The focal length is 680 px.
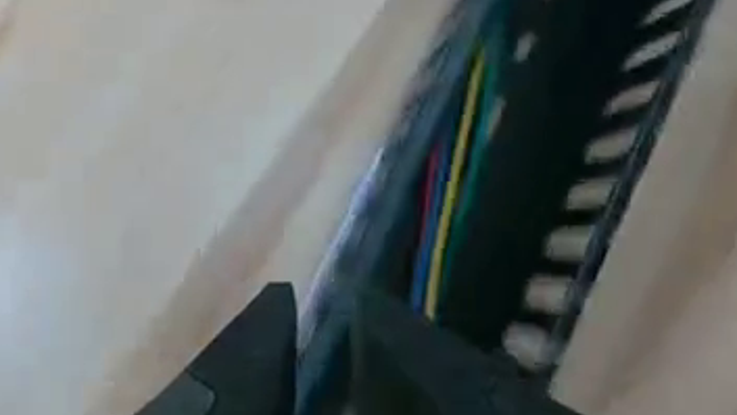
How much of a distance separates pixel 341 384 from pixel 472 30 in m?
0.114

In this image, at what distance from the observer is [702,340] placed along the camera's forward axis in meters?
0.232

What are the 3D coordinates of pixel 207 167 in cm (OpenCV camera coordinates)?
(-4.8, -1.2, 19.7)

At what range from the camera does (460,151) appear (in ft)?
0.693

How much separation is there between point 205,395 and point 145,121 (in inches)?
5.65

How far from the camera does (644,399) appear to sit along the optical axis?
227 millimetres

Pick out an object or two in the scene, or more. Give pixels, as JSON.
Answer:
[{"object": "cables", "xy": [449, 172]}]

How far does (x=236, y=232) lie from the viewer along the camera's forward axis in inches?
7.81

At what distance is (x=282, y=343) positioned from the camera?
0.080m

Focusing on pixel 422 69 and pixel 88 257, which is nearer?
pixel 88 257

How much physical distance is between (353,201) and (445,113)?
1.53 inches

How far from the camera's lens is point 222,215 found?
197 millimetres

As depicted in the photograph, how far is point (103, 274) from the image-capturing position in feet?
0.621

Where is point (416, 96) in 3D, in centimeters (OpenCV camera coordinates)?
(1.4, -3.4, 21.1)

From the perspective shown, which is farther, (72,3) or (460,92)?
(460,92)

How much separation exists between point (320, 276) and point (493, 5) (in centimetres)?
9.9

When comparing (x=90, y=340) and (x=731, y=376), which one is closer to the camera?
(x=90, y=340)

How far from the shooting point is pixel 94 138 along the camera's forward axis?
0.621 ft
